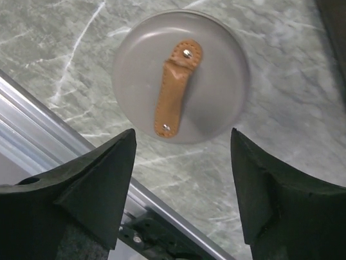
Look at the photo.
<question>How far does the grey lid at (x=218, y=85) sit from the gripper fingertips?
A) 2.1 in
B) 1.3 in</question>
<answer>A</answer>
